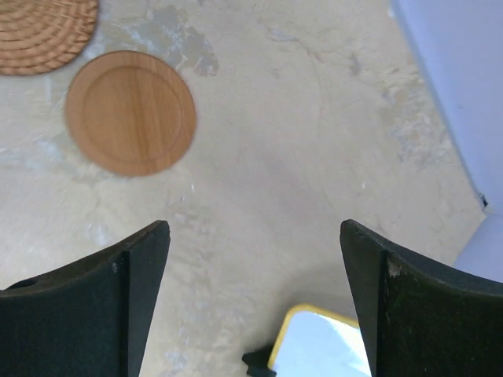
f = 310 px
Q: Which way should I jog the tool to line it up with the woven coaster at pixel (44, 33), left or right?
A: left
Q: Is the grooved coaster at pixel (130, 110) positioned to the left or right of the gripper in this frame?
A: left
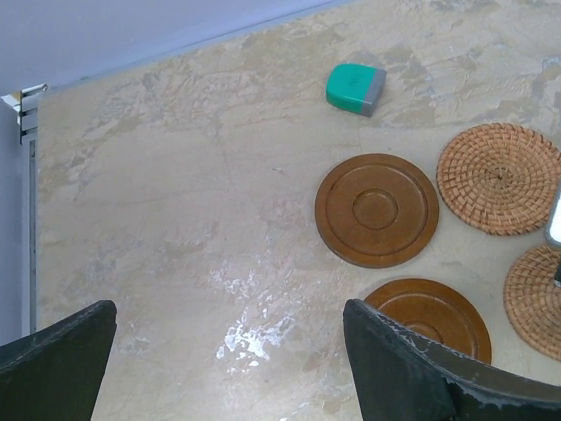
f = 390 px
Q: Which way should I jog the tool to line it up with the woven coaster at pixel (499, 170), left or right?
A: right
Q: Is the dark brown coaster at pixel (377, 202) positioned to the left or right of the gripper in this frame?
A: right
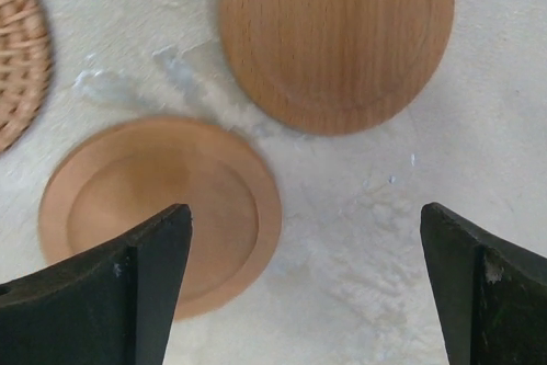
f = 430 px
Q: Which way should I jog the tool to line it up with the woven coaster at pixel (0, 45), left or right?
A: left
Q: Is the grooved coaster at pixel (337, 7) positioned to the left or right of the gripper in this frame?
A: right
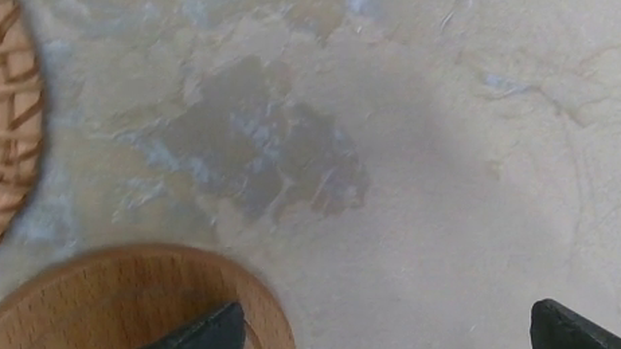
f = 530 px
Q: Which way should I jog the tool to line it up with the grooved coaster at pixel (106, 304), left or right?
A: left
